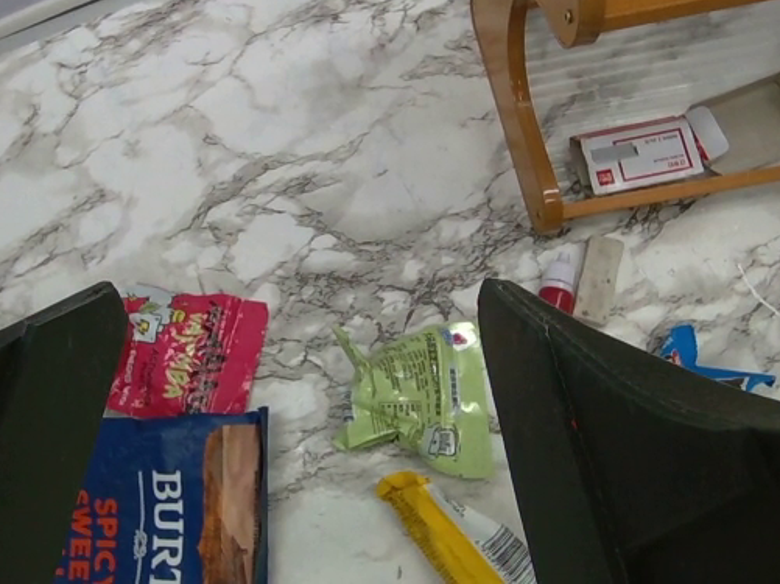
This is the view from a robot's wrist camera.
What's the as-the-crow-flies distance from the blue packet at (173, 497) to the small white-red box at (643, 154)? (Unit: centimetres) Round it.
=> 34 centimeters
The small white-red box at (643, 154), length end to end? (Unit: centimetres) Round it.
=> 7 centimeters
how wide would u say the small white-red box at (643, 154) is
(Unit: centimetres) Round it.
=> 4 centimeters
